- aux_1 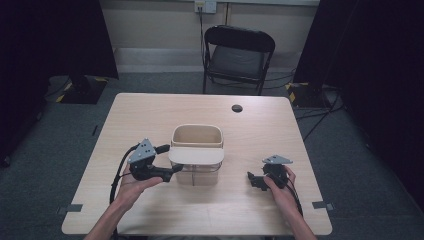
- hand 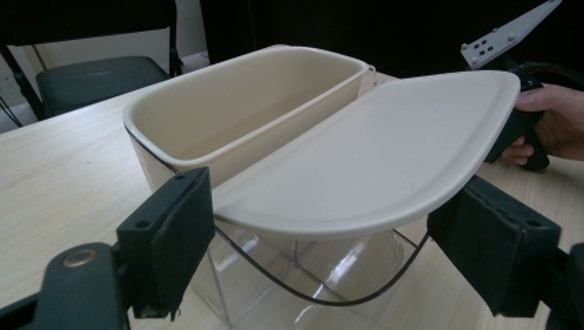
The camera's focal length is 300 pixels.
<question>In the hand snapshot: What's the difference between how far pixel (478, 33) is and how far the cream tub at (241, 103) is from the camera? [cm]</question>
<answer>47.4</answer>
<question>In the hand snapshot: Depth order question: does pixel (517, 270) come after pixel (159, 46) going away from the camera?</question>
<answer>No.</answer>
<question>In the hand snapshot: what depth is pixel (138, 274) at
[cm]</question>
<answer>6.4</answer>
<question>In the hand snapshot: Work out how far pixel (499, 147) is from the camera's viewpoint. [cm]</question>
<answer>29.6</answer>
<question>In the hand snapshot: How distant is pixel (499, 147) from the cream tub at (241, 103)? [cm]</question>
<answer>25.7</answer>
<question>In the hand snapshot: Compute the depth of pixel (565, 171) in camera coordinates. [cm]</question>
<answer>35.5</answer>
